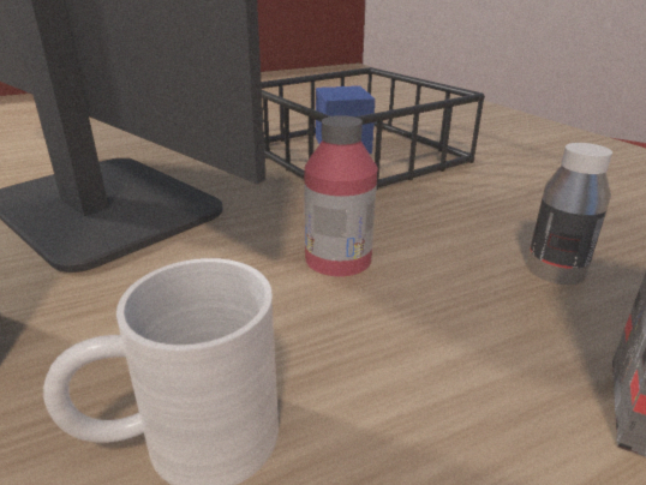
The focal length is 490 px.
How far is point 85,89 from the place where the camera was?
420 mm

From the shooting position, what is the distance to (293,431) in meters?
0.26

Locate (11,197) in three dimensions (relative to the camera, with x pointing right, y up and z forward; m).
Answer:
(-0.326, 0.047, 0.498)

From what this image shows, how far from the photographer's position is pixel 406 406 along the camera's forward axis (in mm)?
280

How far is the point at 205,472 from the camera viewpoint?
226 millimetres

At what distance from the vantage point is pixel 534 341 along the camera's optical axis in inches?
12.98

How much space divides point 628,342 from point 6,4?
605 mm

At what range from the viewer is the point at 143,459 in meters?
0.25

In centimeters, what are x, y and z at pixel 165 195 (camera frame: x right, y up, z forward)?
(-16.6, 5.0, 50.6)

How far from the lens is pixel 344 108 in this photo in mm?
611

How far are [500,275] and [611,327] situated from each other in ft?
0.28

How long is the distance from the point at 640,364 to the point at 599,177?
0.15 m

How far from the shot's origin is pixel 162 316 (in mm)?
249

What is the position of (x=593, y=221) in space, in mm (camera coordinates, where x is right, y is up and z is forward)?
(195, 16, 361)

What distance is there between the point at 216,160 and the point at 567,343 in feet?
0.85

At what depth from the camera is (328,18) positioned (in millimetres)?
1173
